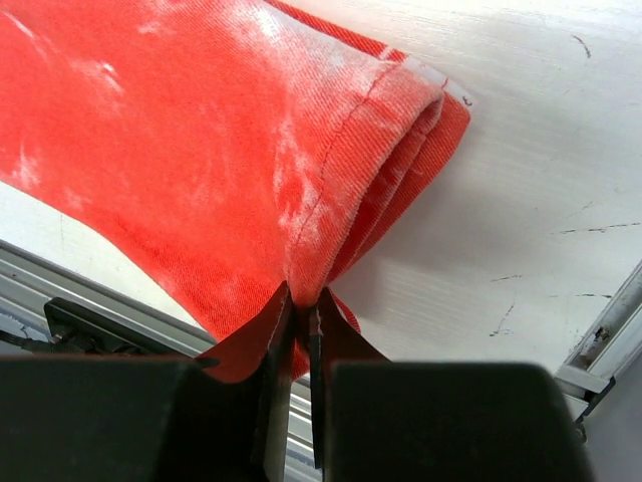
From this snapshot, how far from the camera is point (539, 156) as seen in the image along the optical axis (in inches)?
5.53

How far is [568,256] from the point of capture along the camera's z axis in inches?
6.04

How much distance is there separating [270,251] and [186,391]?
128 millimetres

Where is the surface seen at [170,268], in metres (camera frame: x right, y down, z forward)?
(-0.075, 0.011, 0.195)

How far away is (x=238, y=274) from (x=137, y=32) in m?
0.108

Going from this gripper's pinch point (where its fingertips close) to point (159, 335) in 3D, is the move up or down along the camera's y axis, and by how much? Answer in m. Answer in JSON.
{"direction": "down", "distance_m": 0.046}

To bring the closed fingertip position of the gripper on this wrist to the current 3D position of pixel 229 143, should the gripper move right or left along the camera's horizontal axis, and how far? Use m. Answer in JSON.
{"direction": "left", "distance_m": 0.031}

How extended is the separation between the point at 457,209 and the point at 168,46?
0.133 m

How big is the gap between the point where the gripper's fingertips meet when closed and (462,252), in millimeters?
71

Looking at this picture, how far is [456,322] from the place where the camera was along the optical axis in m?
0.185

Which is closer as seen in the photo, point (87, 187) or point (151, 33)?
point (151, 33)

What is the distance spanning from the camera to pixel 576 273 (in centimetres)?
15.5

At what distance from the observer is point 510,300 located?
17.1 centimetres

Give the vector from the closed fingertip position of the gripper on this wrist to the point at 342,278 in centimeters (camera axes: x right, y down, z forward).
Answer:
(1.7, -0.1, 4.7)

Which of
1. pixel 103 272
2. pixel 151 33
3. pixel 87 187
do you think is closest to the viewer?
pixel 151 33

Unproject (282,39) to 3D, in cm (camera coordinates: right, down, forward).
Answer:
(-1.3, -7.1, 13.4)

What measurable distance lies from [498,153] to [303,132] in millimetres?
73

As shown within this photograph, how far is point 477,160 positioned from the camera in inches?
5.83

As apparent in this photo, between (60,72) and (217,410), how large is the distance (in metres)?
0.198

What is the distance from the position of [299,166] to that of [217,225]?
0.067 m

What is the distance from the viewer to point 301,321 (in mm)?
138

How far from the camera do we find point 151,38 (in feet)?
0.507

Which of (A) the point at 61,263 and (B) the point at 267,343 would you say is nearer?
(B) the point at 267,343

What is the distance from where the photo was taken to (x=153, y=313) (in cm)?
26.7

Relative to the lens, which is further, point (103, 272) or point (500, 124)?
point (103, 272)

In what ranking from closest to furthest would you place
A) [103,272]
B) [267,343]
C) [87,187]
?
[267,343] < [87,187] < [103,272]

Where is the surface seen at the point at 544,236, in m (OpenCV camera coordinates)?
(0.087, -0.004, 0.153)
